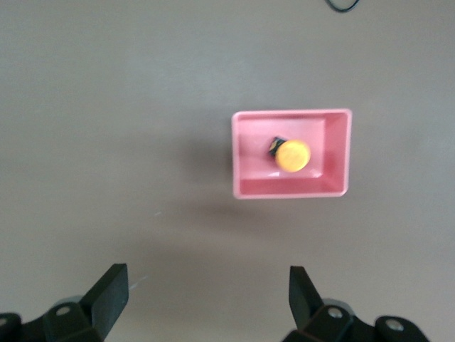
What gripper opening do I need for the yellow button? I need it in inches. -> That'd be about 1.6 inches.
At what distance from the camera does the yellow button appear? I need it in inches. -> Depth: 13.1 inches.
